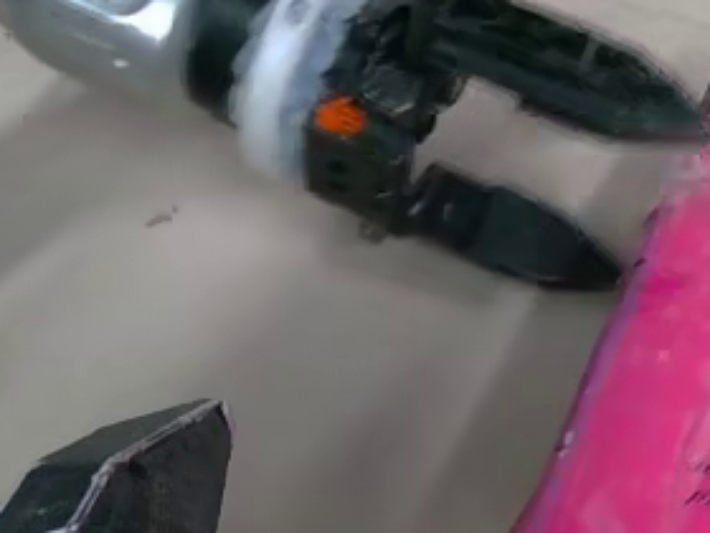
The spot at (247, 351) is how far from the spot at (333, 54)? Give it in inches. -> ~4 in.
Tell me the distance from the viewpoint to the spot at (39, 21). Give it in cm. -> ~29 cm.
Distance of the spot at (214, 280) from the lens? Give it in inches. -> ~13 in.
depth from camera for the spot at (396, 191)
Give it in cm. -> ~28 cm.
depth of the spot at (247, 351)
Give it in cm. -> ~30 cm.
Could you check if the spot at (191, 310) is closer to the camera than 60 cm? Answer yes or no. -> Yes.
